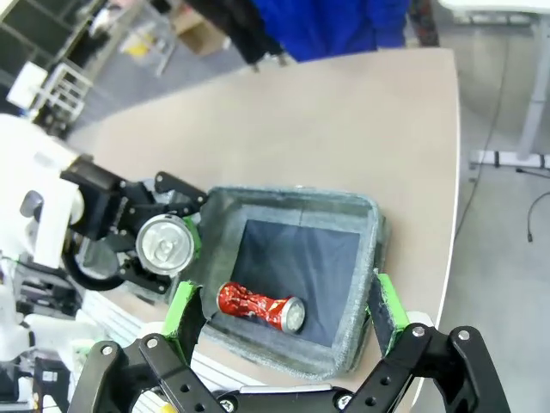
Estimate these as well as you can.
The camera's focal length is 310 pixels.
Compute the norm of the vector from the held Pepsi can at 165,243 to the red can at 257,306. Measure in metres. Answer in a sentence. My estimate is 0.183 m.
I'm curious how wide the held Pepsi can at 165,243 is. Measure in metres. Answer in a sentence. That'd be about 0.059 m.
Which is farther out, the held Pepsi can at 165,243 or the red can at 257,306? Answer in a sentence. The farther one is the red can.
